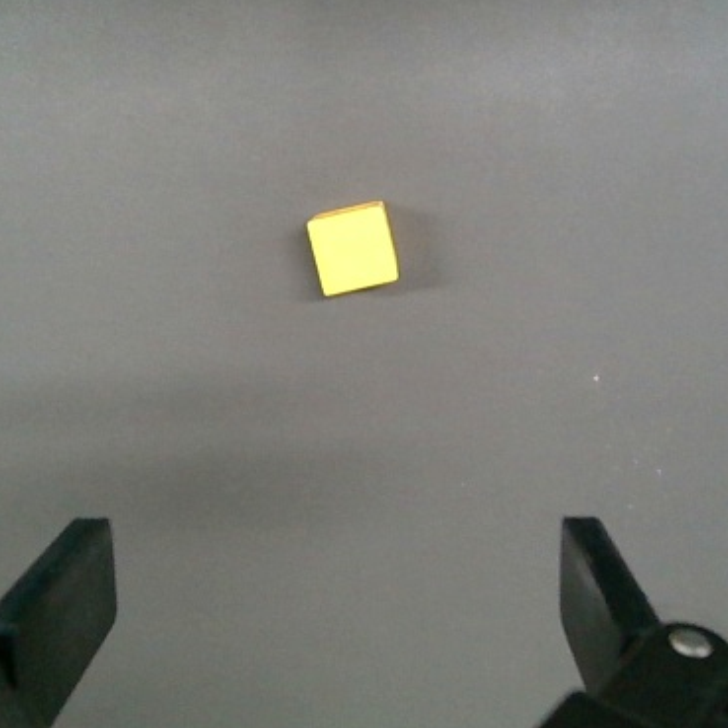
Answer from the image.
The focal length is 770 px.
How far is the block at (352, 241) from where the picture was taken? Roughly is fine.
Maybe 49 centimetres.
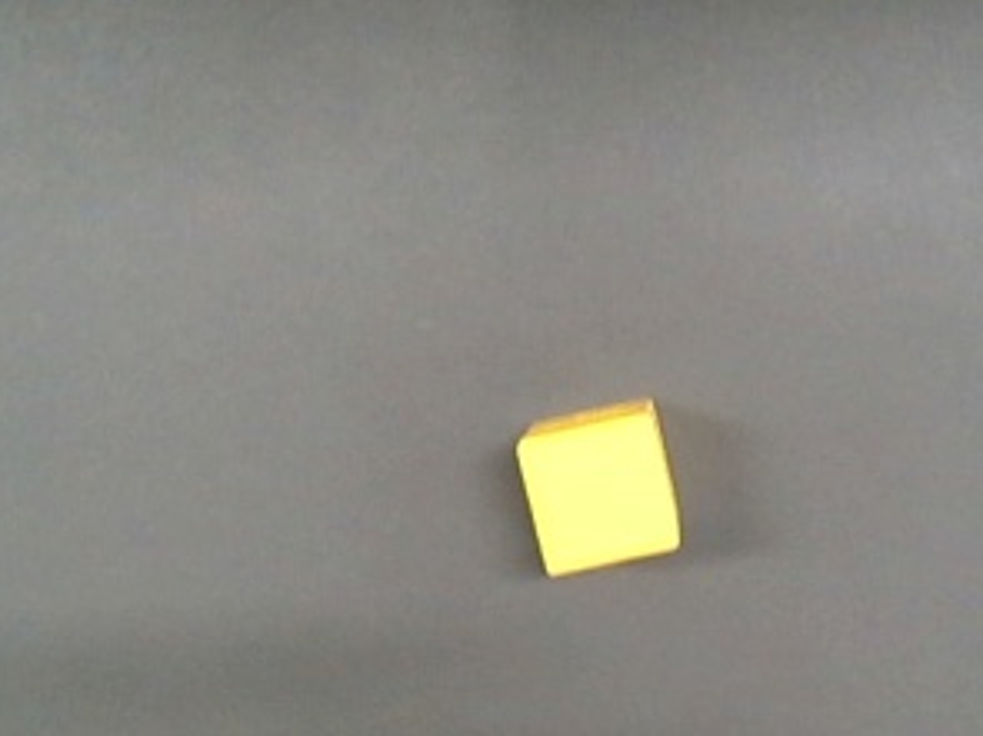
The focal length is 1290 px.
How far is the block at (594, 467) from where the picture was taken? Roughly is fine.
Maybe 46 centimetres.
